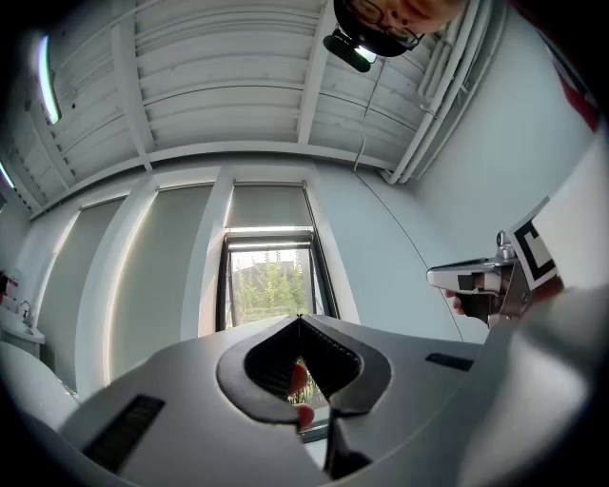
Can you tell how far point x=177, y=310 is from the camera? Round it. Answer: 0.65 meters
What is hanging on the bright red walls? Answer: The walls are white, not red.
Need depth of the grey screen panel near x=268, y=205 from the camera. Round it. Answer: 1.24 meters
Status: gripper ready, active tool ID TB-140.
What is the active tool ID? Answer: The active tool ID is TB-140.
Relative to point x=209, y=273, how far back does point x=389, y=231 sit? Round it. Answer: 0.35 meters
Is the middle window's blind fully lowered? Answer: No, it's partly raised.
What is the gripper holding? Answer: The gripper doesn't appear to be holding anything.
